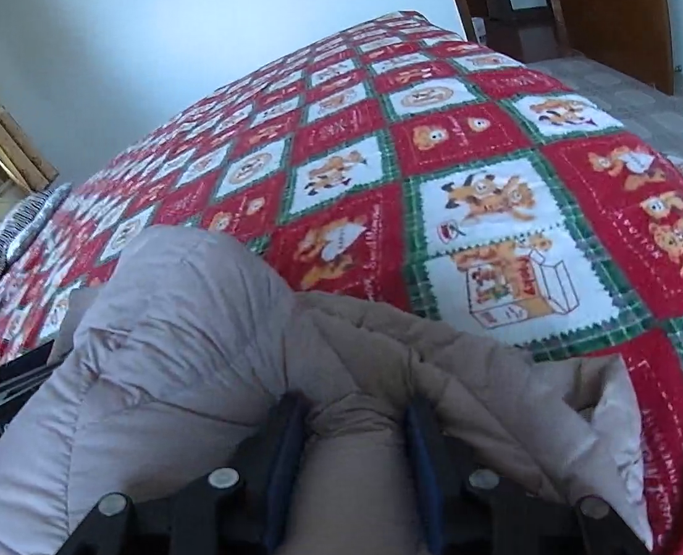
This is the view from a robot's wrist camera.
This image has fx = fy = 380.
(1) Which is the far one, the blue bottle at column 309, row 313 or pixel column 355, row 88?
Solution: Not visible
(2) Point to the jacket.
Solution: column 193, row 375
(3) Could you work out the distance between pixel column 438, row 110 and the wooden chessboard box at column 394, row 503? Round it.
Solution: Not in view
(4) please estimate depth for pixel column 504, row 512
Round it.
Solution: 2 inches
